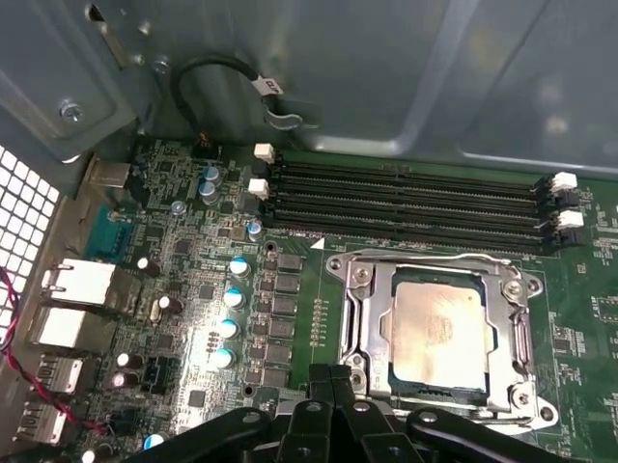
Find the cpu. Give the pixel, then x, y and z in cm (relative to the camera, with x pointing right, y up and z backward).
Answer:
(439,333), at (5.7, -4.2, -16.5)

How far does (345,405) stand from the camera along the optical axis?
0.376 ft

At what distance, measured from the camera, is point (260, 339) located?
17.1cm

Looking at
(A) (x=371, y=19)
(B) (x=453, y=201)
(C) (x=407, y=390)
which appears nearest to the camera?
(A) (x=371, y=19)

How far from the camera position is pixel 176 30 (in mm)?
147

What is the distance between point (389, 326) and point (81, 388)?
13.0 cm

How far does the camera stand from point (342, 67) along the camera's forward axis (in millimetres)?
159

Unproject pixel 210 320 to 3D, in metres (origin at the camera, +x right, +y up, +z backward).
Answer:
(-0.044, -0.039, -0.174)

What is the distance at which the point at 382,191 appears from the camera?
0.195 meters

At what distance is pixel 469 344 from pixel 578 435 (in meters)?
0.057

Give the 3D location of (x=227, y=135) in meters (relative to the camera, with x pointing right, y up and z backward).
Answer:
(-0.042, 0.053, -0.204)

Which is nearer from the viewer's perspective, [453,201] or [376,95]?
[376,95]

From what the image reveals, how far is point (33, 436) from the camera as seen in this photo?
0.143m

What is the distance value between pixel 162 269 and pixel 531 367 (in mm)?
171

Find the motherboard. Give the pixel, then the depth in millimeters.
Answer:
[194, 290], 179 millimeters

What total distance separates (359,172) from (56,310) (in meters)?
0.148

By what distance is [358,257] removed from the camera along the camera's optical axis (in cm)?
18.2

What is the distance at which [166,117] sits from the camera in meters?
0.191

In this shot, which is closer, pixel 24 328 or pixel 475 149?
pixel 24 328
